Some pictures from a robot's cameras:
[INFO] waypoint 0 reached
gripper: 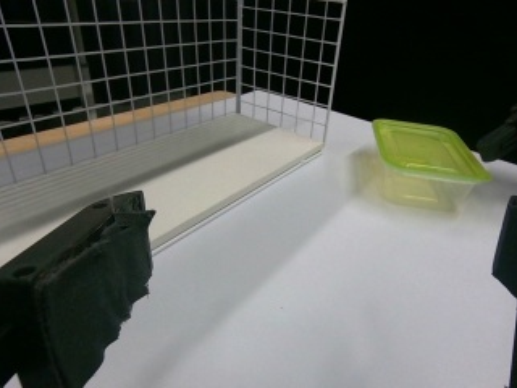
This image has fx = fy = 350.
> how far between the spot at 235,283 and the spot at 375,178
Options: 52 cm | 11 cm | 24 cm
24 cm
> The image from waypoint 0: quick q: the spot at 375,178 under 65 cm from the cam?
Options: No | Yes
Yes
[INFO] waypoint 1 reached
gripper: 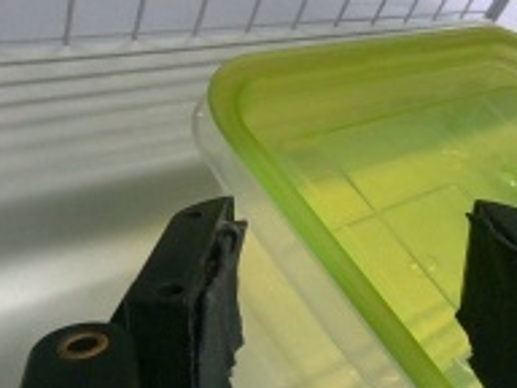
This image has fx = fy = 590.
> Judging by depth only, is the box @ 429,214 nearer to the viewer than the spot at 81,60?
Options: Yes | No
Yes
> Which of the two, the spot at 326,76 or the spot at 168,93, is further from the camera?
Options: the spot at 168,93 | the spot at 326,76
the spot at 168,93
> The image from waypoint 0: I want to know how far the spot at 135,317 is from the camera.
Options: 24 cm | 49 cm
24 cm
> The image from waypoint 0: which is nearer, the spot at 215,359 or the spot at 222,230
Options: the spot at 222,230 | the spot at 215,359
the spot at 215,359
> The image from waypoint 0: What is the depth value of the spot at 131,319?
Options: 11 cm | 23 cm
23 cm
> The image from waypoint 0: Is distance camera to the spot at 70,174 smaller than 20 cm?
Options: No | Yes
No
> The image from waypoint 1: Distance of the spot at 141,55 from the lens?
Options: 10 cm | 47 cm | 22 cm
22 cm
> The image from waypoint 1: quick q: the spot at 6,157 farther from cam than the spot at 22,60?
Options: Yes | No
No
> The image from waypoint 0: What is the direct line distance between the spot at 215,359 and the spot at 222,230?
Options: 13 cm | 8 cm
13 cm
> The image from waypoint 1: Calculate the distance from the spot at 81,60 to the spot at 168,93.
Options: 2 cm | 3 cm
3 cm
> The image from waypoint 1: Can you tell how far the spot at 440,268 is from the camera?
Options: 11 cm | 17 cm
17 cm
